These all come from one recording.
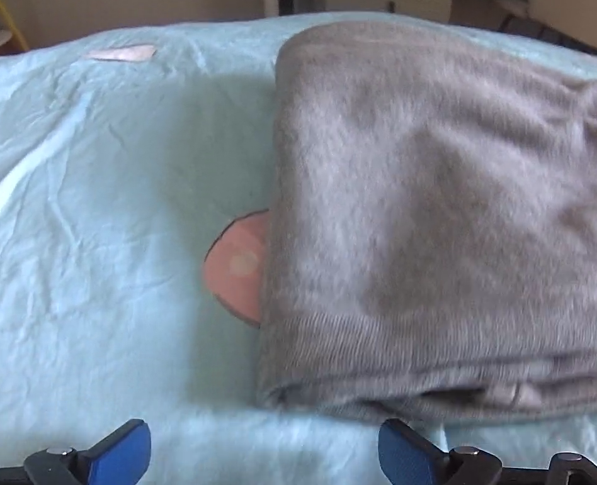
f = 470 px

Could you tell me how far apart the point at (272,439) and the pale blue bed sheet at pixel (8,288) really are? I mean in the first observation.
16 cm

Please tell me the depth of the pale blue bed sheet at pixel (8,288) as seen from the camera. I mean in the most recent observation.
21 cm

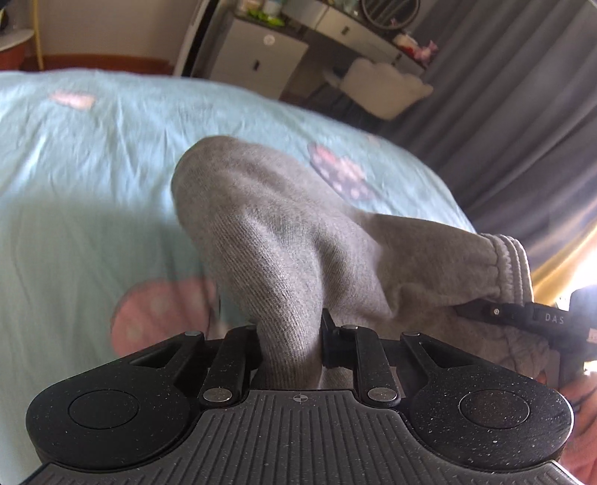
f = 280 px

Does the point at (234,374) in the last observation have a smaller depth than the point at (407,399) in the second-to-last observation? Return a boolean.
True

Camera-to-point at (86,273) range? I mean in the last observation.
17 cm

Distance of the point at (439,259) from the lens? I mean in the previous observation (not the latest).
19 cm

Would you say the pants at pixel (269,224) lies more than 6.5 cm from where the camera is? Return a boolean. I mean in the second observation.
True

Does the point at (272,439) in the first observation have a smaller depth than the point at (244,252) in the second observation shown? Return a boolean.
False

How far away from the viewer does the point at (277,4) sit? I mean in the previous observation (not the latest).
143 cm

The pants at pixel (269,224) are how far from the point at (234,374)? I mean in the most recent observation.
7 cm

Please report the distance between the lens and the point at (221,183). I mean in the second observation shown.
13 cm

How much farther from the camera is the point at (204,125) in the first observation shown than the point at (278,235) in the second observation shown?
20 cm

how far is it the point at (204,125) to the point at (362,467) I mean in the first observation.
25 cm

